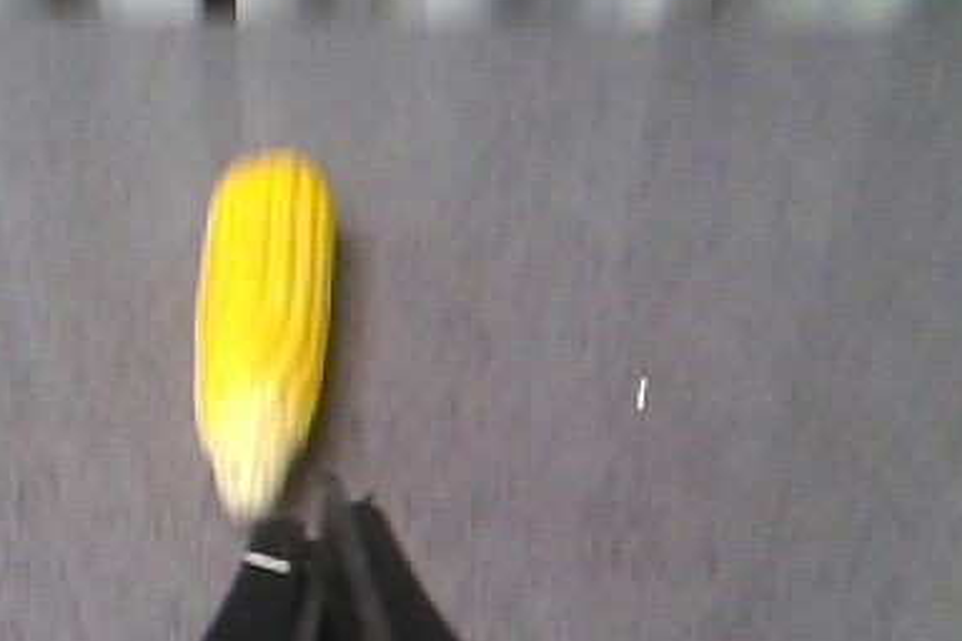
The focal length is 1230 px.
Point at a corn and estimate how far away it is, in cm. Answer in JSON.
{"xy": [264, 301], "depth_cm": 43.3}
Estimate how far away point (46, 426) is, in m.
0.446
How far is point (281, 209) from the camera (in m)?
0.477
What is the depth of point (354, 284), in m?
0.511
